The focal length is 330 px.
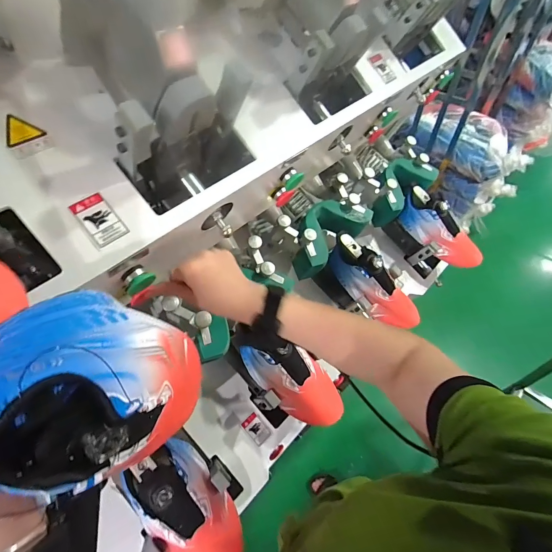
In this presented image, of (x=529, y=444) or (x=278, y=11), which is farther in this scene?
(x=278, y=11)

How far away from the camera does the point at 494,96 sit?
1.443 metres

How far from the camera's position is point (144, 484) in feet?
1.499

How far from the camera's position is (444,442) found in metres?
0.275

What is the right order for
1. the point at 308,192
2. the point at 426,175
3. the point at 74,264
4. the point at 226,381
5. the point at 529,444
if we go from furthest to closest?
1. the point at 426,175
2. the point at 308,192
3. the point at 226,381
4. the point at 74,264
5. the point at 529,444

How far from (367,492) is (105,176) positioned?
16.43 inches

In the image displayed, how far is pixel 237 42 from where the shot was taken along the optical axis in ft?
1.608

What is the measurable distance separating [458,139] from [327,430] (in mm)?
1311

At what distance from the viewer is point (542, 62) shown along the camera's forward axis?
147.6 cm

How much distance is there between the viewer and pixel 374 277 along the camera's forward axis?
712 mm

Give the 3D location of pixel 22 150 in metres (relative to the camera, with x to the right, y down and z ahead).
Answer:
(-0.270, -0.134, 0.347)

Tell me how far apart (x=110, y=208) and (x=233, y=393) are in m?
0.444

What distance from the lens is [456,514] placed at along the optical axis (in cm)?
21.9

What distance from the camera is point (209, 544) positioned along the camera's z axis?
0.482 meters

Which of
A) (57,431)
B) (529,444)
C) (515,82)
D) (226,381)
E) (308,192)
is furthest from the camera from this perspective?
(515,82)

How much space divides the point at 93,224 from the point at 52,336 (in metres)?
0.183

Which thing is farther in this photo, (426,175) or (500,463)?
(426,175)

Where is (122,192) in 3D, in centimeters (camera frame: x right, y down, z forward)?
(-17.6, -9.6, 37.2)

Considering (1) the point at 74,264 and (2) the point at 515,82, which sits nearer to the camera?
(1) the point at 74,264

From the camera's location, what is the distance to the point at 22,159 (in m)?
0.344

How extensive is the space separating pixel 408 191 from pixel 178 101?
66.1 cm

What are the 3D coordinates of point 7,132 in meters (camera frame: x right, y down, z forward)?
(-0.284, -0.152, 0.345)

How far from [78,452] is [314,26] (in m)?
0.584
